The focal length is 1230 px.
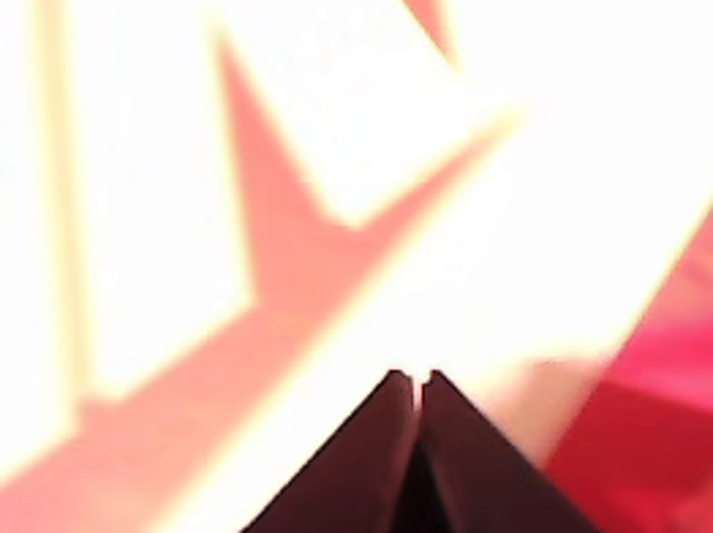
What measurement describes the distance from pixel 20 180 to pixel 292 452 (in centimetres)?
6.3

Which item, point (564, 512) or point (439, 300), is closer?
point (564, 512)

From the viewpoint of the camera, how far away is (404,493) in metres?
0.110

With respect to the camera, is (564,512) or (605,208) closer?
(564,512)

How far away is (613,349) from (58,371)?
8.1cm

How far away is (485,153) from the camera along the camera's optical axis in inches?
6.50

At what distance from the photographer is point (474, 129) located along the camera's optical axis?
166 millimetres

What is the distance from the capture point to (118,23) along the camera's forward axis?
19.1cm

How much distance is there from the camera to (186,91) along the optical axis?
0.184 m

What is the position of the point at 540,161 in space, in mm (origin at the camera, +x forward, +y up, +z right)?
(162, 14, 24)

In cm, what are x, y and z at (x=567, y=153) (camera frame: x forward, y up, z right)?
(16.1, 1.5, 2.8)

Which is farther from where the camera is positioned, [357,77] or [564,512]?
[357,77]

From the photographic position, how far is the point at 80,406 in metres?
0.182

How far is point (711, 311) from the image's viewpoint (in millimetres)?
152

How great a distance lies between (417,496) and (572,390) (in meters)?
0.048

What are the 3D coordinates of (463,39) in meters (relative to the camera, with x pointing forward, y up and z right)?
(0.169, 0.032, 0.015)

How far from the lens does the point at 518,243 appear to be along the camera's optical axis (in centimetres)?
16.2

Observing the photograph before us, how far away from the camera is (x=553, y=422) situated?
0.515 feet

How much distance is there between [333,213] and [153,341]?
0.105 feet

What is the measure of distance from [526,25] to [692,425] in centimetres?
5.7
